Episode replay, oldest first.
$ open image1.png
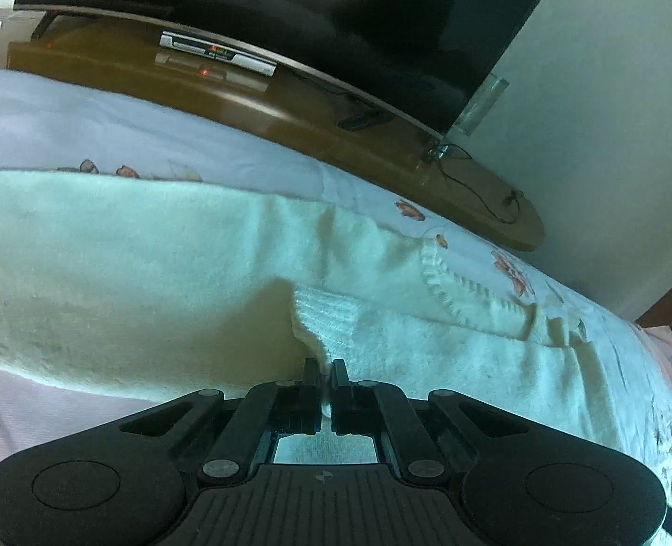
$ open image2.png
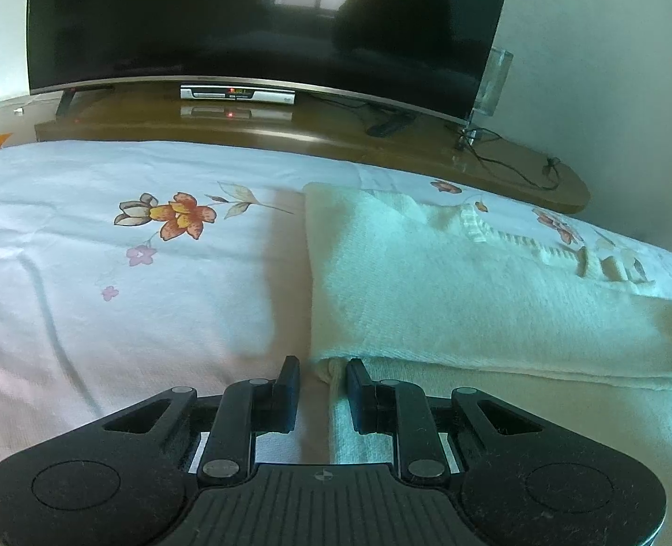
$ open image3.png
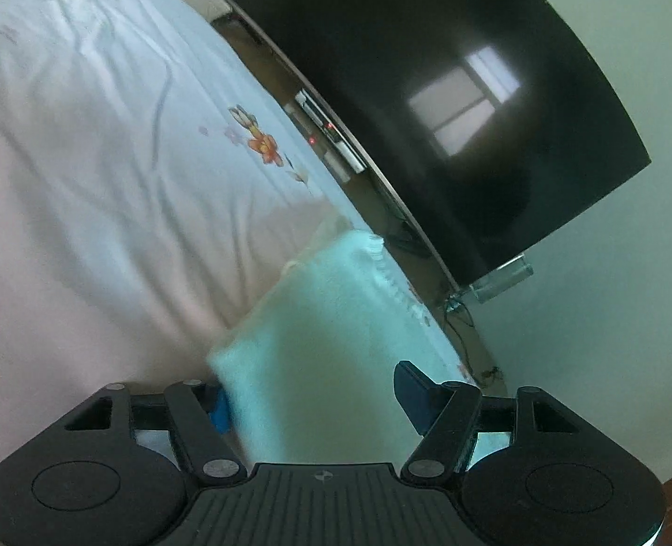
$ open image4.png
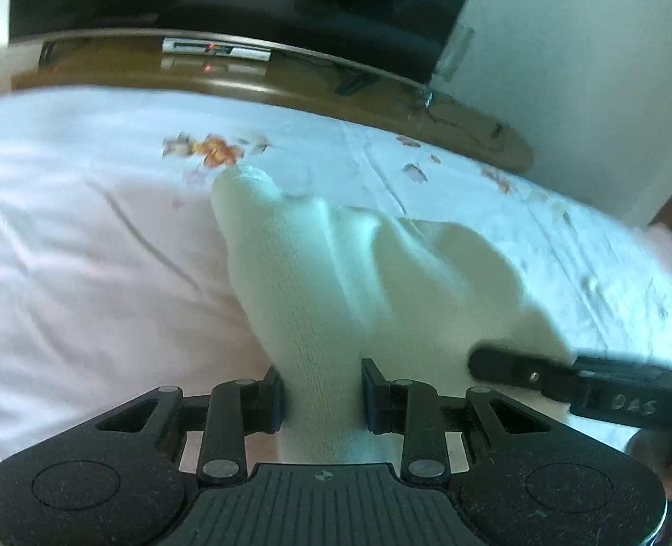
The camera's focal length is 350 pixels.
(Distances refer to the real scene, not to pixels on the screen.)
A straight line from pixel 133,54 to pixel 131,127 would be 64.2 centimeters long.
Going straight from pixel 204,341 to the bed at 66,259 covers 10.0 centimeters.
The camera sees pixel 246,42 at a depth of 65.7 centimeters.
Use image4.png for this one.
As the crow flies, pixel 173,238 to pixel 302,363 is 12.9 centimeters.
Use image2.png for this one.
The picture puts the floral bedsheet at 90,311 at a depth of 14.3 centimeters.
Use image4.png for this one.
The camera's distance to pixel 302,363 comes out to 11.9 centimeters.
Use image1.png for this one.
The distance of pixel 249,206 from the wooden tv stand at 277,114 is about 44.3 centimeters.
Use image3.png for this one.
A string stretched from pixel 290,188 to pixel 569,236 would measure 106.3 centimeters.
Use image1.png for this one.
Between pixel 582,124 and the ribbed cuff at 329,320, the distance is 115.9 centimeters.
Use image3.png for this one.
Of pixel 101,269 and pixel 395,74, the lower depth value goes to pixel 101,269.
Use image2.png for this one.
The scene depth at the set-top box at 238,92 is 68.2 centimeters.
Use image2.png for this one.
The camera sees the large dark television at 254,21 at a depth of 56.8 centimeters.
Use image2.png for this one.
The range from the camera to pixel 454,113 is 69.6 centimeters.
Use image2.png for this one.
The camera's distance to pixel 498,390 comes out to 15.3 centimeters.
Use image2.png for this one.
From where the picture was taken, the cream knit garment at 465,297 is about 19.3 centimeters away.
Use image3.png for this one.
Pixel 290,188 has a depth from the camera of 27.4 centimeters.
